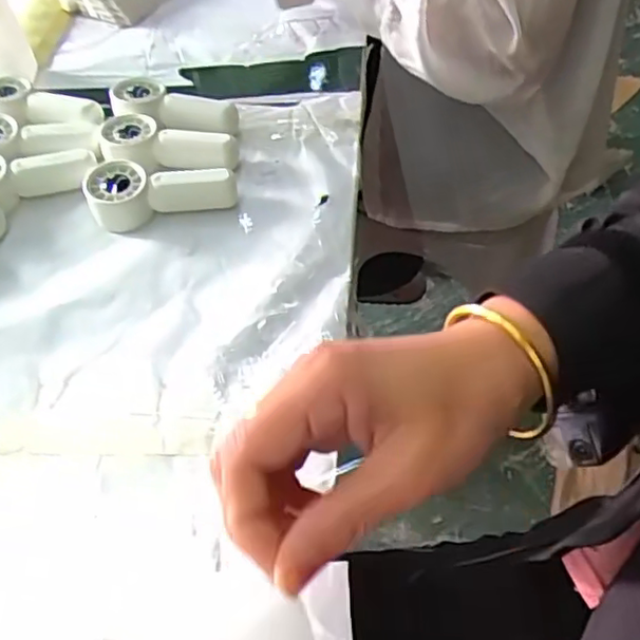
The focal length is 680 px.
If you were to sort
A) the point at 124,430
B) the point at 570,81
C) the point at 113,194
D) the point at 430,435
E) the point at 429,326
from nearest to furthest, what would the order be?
the point at 430,435 < the point at 124,430 < the point at 113,194 < the point at 570,81 < the point at 429,326

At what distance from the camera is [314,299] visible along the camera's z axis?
464 millimetres

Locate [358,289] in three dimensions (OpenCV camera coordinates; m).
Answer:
(0.065, -0.051, 1.138)

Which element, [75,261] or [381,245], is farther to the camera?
[381,245]

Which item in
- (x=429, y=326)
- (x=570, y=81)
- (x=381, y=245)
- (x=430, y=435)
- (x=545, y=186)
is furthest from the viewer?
(x=429, y=326)

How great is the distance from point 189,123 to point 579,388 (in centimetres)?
40.9

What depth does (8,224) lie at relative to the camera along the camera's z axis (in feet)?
1.751

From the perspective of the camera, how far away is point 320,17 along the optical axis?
0.706 m

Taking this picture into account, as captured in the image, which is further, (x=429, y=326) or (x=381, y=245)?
(x=429, y=326)

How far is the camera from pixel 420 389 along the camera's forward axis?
0.249 m

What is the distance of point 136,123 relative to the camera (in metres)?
0.560

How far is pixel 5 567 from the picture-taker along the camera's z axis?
35.9 centimetres

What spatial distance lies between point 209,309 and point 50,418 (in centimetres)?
12.2

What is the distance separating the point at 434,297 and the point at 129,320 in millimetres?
1014

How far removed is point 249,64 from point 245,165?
16.1cm

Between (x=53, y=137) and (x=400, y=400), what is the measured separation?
435mm

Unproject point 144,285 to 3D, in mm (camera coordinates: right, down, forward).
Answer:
(-125, -24, 480)

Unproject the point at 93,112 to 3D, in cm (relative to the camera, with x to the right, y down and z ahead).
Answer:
(-19.6, -17.9, 58.4)

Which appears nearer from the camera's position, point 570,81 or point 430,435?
point 430,435

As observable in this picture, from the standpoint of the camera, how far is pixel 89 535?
0.364 m

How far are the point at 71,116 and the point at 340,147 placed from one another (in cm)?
23.4

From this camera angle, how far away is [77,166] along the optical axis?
0.531 m

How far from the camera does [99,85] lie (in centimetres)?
65.9
